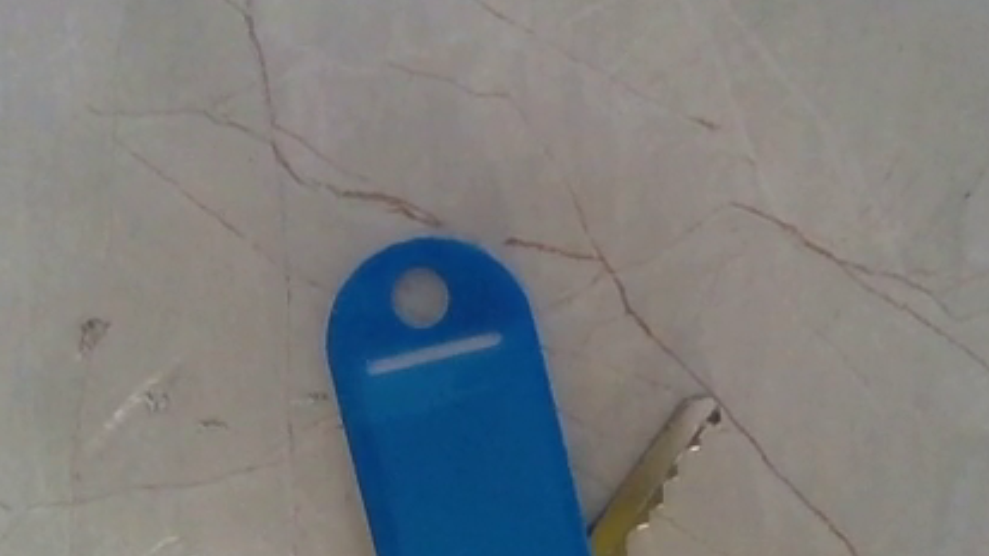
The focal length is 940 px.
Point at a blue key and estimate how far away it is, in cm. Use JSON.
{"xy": [456, 466], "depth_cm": 9.4}
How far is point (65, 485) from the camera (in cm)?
10.3
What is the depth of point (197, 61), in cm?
9.8
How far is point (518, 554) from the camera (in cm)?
9.4
